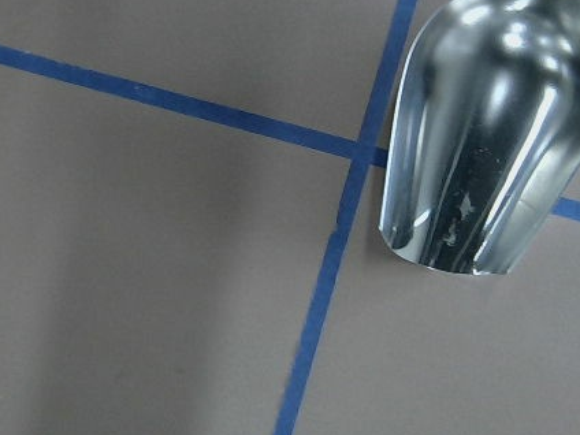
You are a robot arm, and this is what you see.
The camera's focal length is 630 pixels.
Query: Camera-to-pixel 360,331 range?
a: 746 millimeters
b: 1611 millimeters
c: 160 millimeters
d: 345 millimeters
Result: d: 345 millimeters
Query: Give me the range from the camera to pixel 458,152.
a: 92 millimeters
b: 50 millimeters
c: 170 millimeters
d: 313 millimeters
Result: d: 313 millimeters
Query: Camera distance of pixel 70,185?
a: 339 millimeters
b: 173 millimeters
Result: a: 339 millimeters
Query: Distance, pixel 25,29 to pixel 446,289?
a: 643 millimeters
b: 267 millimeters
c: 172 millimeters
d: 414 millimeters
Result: b: 267 millimeters
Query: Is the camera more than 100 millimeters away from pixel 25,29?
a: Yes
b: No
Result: a: Yes
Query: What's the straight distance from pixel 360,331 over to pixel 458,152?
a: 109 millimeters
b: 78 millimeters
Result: a: 109 millimeters
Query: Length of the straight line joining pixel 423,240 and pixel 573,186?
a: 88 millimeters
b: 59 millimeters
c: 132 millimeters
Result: a: 88 millimeters
